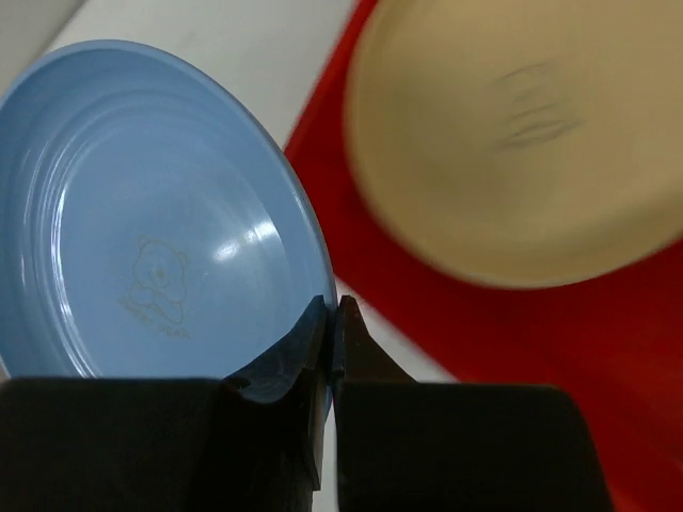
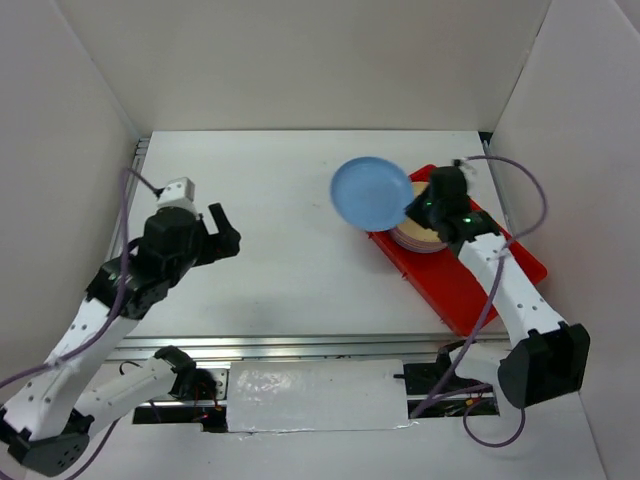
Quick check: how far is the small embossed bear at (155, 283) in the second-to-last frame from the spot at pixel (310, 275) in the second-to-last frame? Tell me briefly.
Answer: roughly 3.1 in
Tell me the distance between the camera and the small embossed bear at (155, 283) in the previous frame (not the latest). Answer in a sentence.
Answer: It's roughly 7.3 in from the lens.
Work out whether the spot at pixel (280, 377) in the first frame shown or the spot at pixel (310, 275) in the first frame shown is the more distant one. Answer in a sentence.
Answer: The spot at pixel (310, 275) in the first frame shown is further away.
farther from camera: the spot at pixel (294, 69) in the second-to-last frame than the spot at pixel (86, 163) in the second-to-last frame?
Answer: yes
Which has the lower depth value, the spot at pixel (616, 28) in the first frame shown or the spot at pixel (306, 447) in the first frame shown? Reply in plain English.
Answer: Going with the spot at pixel (306, 447) in the first frame shown.
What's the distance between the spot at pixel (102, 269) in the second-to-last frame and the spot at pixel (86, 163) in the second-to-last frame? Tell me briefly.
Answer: roughly 1.9 in
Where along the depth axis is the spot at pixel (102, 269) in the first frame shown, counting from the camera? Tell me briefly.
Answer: About 7.7 in from the camera.
